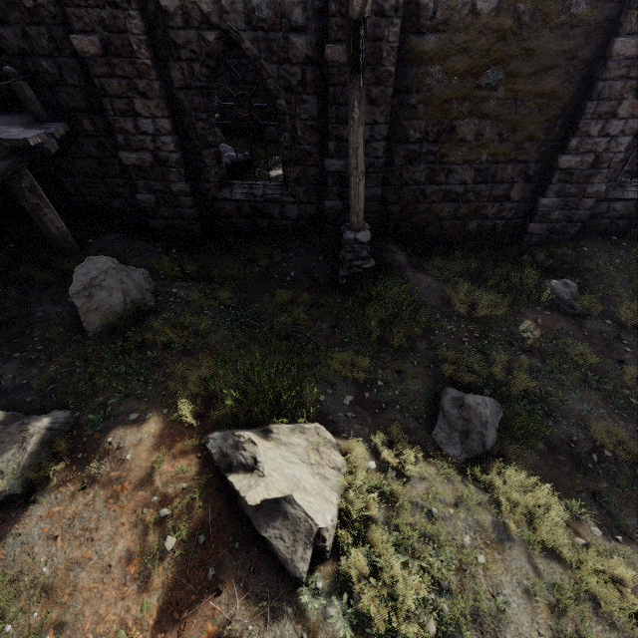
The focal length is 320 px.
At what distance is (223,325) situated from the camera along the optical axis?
5.98 metres

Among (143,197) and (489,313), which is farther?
(143,197)

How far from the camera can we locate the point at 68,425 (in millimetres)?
4293

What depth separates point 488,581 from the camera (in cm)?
334

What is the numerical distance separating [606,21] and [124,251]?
10.7 meters

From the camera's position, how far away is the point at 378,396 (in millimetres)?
5426

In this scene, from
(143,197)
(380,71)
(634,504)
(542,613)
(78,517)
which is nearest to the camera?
(542,613)

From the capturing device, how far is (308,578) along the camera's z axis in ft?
10.4

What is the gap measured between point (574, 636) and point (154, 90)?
10125mm

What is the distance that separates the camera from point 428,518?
3.58 m

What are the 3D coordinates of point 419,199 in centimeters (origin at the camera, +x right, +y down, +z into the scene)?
(259, -308, 824)

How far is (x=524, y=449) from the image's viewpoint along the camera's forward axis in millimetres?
4949

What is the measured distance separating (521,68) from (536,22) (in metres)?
0.67

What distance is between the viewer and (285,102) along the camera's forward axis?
6.80 meters

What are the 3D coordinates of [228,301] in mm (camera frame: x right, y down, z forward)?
(-1827, -353, 6461)

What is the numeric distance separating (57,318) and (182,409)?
3540 mm

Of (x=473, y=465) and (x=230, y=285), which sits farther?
(x=230, y=285)

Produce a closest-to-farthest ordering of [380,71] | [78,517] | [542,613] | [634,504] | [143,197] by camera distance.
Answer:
1. [542,613]
2. [78,517]
3. [634,504]
4. [380,71]
5. [143,197]

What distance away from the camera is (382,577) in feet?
10.6

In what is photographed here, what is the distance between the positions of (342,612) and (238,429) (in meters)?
2.15

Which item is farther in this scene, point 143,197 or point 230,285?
point 143,197

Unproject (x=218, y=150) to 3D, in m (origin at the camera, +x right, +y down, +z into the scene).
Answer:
(-2.43, -4.09, 7.73)

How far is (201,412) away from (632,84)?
993 cm
